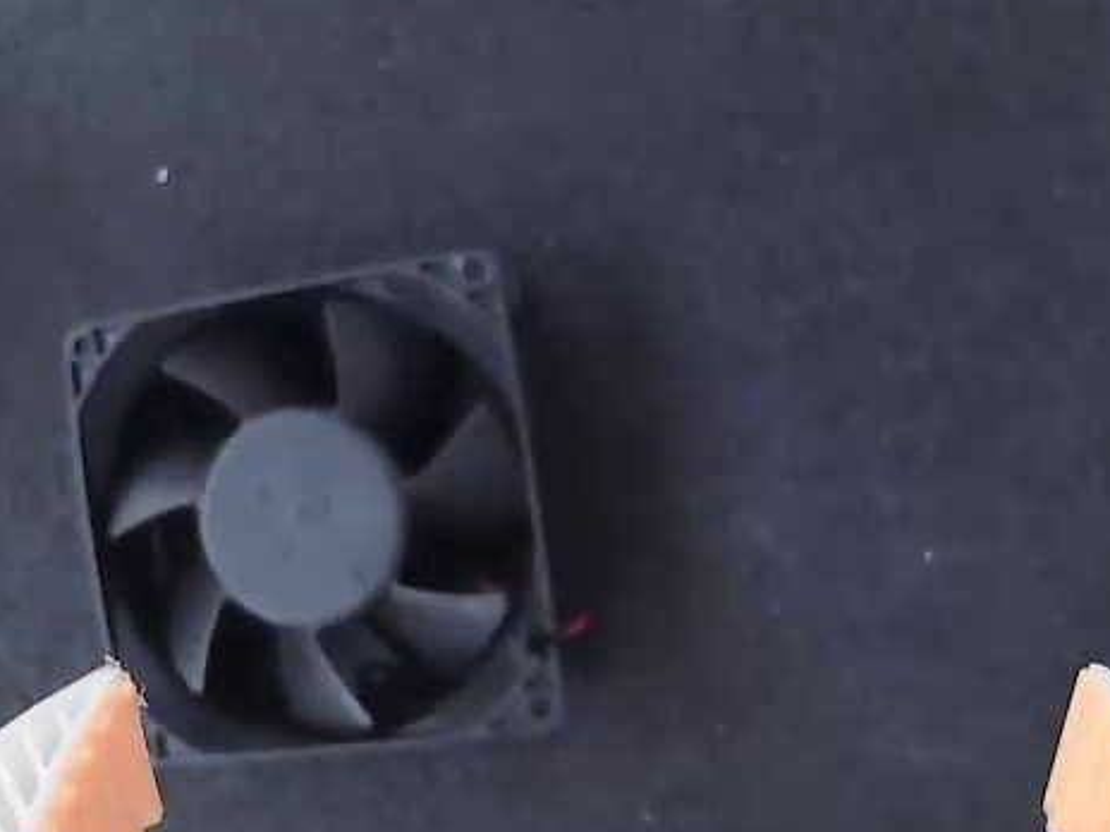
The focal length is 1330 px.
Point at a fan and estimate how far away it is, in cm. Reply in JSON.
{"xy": [316, 584], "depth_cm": 24.3}
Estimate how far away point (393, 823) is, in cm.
28.3
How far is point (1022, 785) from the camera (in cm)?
27.1
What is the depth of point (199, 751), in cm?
26.4
